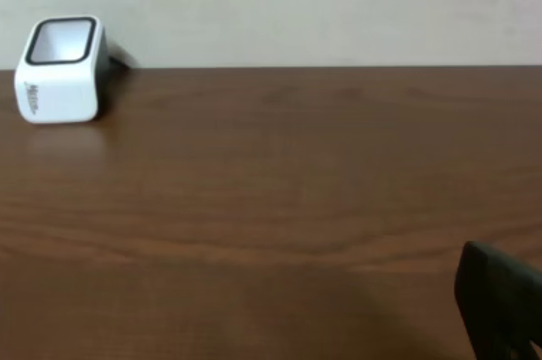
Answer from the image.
**Question:** Hey, is the point at (61, 71) within 30 in of your fingertips right now?
**Answer:** yes

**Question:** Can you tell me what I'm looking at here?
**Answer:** A small white object with a dark-rimmed square top sits at the back left of a brown wood-grain surface, with a black gripper finger showing at the right edge.

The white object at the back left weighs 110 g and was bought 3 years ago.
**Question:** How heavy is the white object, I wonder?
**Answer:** 110 g

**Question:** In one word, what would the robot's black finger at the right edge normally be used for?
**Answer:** Grasping

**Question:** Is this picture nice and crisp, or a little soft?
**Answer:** A little soft and blurry

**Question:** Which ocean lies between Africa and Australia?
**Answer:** The Indian Ocean lies between Africa and Australia.

